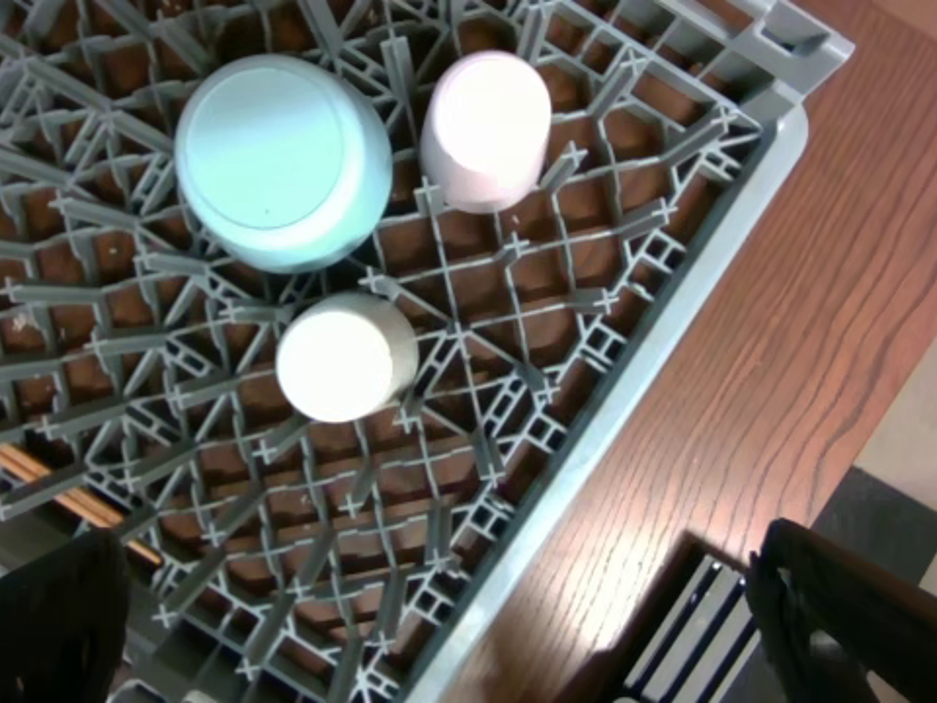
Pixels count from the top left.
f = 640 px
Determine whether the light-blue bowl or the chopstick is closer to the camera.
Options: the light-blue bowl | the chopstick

the light-blue bowl

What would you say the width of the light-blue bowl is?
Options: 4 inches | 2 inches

4 inches

